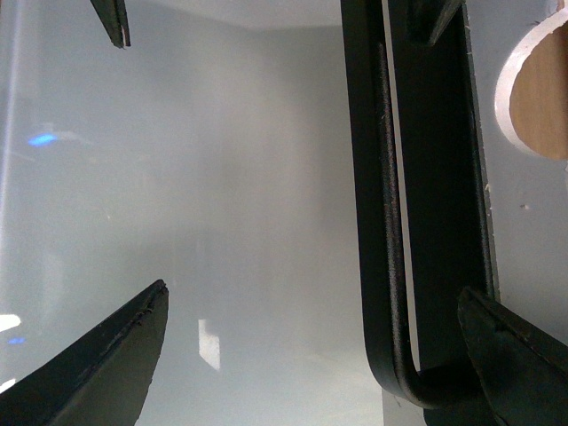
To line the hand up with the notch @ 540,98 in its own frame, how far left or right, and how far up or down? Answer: 15.0 centimeters to the right, 2.5 centimeters up
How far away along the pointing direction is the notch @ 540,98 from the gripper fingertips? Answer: ~14.9 centimeters
